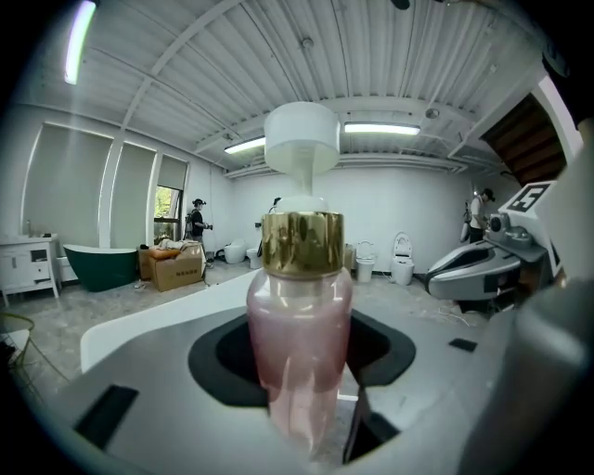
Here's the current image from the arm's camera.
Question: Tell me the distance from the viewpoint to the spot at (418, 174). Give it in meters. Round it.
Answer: Roughly 2.5 m.

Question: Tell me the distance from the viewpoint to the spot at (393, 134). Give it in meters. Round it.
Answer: Roughly 2.0 m.

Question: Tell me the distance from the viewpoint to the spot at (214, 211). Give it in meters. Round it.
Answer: Roughly 3.4 m.

